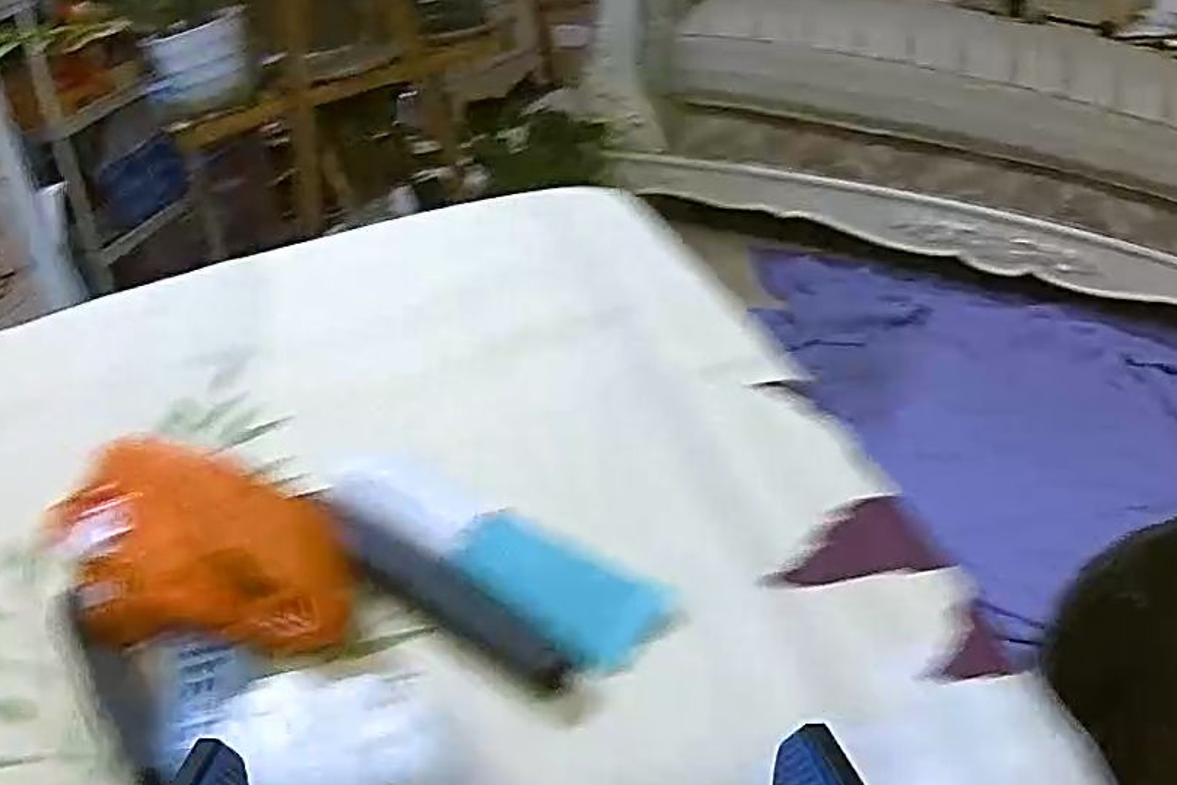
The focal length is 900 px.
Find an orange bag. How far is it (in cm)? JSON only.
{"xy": [175, 540], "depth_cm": 19.1}
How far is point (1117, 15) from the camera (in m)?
1.35
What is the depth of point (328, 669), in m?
0.21
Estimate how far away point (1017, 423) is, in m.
1.17
